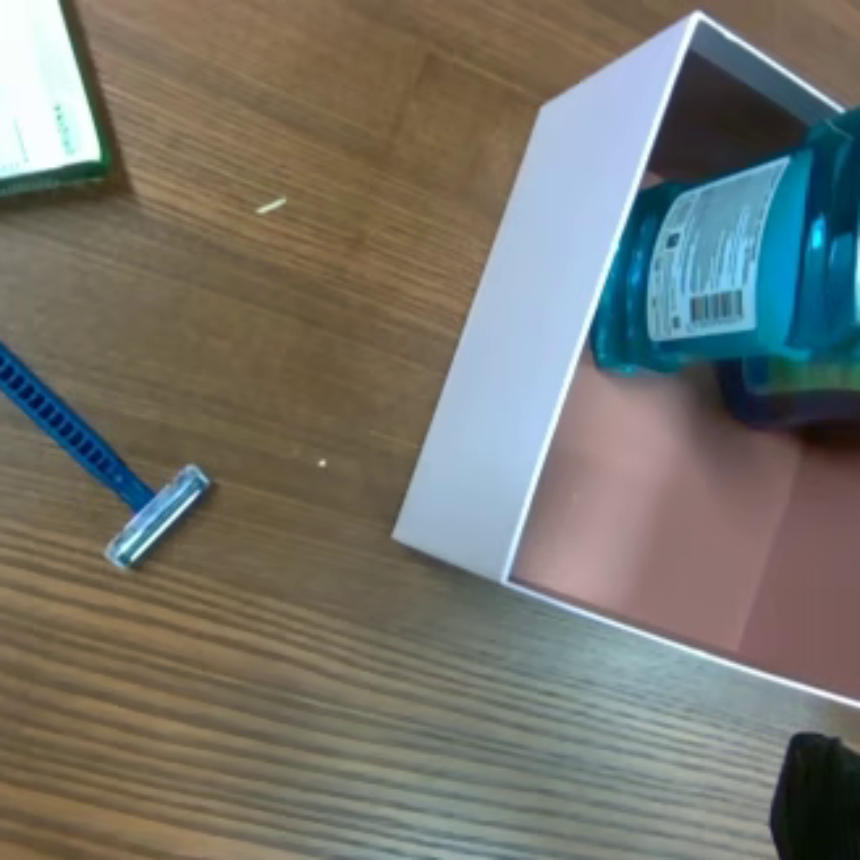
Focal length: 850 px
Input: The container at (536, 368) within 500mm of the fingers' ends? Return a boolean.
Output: True
